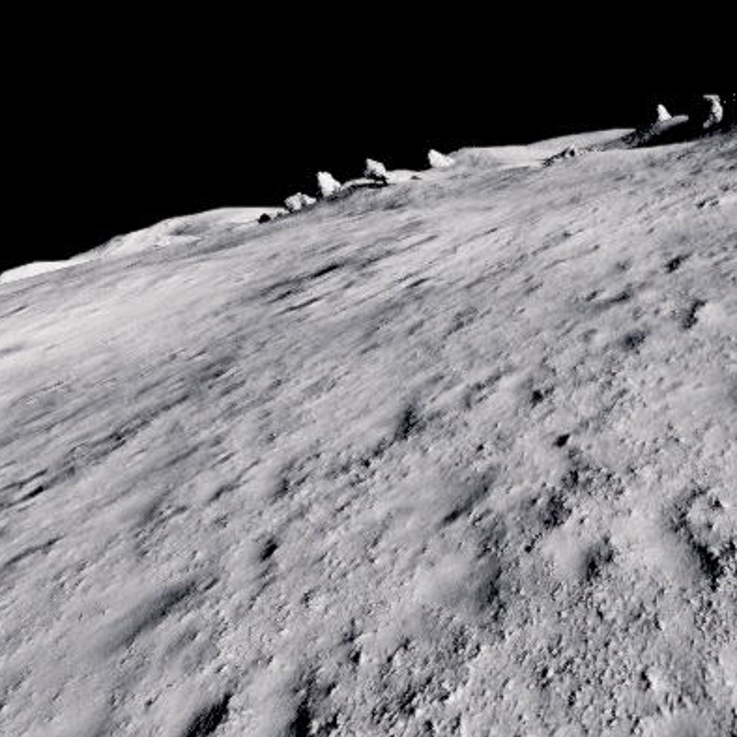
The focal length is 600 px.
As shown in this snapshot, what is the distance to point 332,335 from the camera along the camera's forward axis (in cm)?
1483

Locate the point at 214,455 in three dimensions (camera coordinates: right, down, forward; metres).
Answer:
(-2.58, 1.52, 10.75)

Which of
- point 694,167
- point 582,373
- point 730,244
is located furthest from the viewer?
point 694,167

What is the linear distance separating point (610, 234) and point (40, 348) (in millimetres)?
16955

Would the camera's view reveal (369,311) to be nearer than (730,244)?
No

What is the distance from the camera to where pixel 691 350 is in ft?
29.6

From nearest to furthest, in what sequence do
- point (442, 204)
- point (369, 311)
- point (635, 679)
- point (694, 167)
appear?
point (635, 679)
point (369, 311)
point (694, 167)
point (442, 204)

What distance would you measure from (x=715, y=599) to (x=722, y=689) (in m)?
0.91

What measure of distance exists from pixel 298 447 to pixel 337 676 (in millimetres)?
4741

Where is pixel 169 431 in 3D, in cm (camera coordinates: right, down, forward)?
(-377, 124, 1225)

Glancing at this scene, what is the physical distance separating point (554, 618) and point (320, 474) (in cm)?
450

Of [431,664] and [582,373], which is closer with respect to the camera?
[431,664]

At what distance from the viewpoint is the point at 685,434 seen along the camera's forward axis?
23.7 ft

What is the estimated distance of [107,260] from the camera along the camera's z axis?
4489 centimetres

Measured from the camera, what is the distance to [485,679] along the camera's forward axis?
201 inches

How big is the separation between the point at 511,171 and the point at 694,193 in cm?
2535

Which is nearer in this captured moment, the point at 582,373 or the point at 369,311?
the point at 582,373

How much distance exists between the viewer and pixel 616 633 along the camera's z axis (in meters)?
5.05

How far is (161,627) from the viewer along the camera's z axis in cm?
713

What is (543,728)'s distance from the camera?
14.9 ft

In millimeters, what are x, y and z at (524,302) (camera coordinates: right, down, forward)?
(3565, -1493, 13221)

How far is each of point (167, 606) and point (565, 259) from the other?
12292 millimetres

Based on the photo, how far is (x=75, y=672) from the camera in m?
6.93
